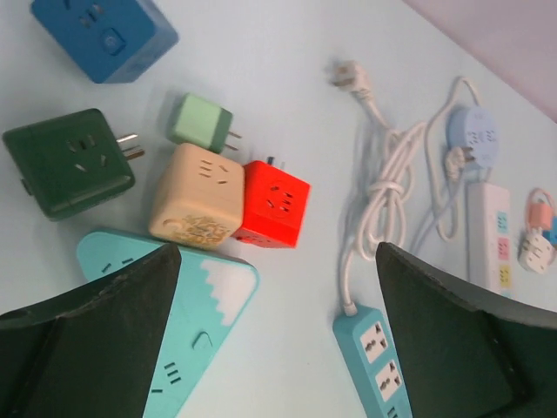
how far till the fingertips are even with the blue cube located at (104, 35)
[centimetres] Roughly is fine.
14 centimetres
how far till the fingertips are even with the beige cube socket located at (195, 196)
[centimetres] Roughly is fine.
8 centimetres
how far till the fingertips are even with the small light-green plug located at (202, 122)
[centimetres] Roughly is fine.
16 centimetres
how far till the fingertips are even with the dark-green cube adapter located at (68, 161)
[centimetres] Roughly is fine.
7 centimetres
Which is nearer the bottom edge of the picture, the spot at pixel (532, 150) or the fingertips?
the fingertips
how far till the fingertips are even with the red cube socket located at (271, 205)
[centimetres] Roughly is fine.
10 centimetres
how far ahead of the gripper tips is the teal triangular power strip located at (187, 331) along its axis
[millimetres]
8 millimetres
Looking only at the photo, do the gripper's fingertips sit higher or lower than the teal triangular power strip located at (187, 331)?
higher
